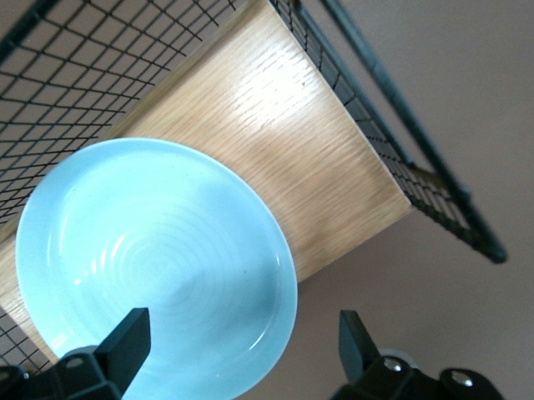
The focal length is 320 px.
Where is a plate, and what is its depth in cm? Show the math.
Pixel: (136, 222)
Edge pixels: (17, 269), (294, 269)
Size in the image = 294 - 17 = 277 px
True size ≈ 18.0 cm
Distance = focal length · true size / size in the image = 320 · 18.0 / 277 = 20.8 cm
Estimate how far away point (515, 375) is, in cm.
36.7
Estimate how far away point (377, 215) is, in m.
0.193
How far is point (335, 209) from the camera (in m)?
0.197
